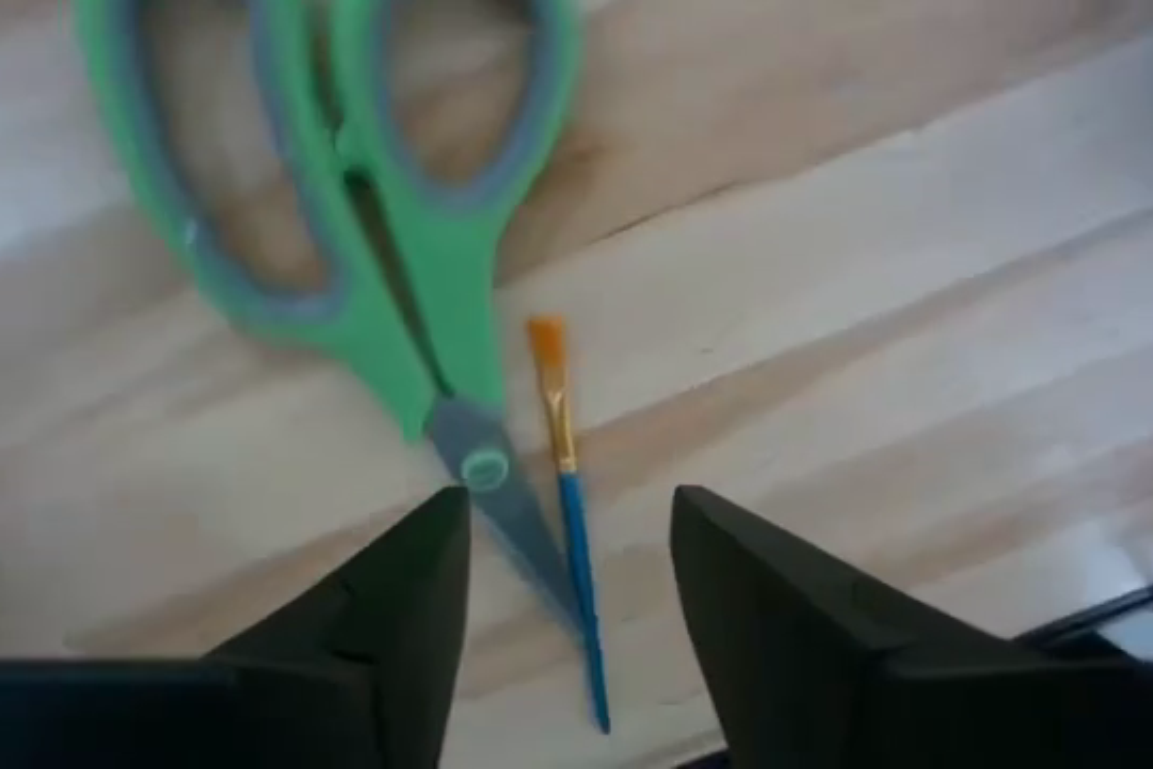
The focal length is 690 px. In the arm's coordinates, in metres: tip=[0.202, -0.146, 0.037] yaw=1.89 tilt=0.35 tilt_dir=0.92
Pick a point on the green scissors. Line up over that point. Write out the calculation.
Green scissors: at (436, 385)
Going straight down, the gripper lands at: (513, 349)
Offset right in the image ≈ -0.017 m
Offset up in the image ≈ -0.004 m
Image right, in the arm's axes = (cos(yaw), sin(yaw)) = (cos(1.89), sin(1.89)) = (-0.314, 0.949)
Image up, in the arm's axes = (-sin(yaw), cos(yaw)) = (-0.949, -0.314)
Move = offset right * image right + offset up * image up = -0.017 * (-0.314, 0.949) + (-0.004) * (-0.949, -0.314) = (0.009, -0.015) m
Goal = tip + move = (0.202, -0.146) + (0.009, -0.015) = (0.211, -0.161) m
Length of the move = sqrt(0.009^2 + (-0.015)^2) = 0.017 m
Lined up before moving (within 0.02 m)? 0.017 < 0.02, so yes
